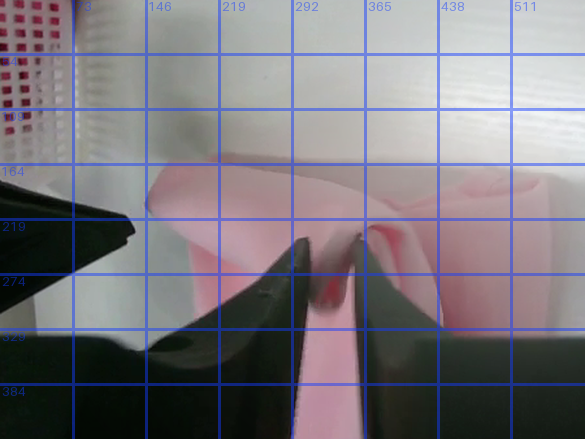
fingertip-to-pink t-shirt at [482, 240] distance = 6.5 cm
